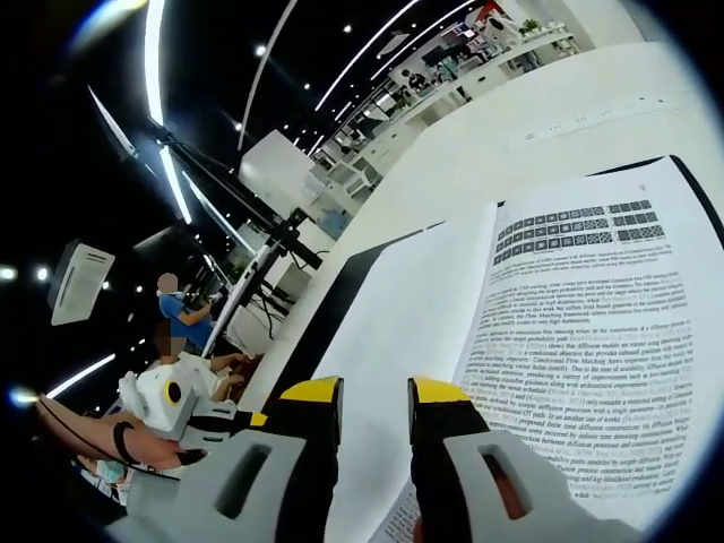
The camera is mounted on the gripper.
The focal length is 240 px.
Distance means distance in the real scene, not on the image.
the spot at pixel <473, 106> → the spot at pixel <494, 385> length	30.8 inches
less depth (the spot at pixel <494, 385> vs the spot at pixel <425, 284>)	The spot at pixel <494, 385>
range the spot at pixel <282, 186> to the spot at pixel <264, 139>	49.7 inches
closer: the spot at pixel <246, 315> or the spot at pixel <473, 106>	The spot at pixel <473, 106>
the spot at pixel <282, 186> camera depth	154.9 inches
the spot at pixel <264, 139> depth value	155.0 inches
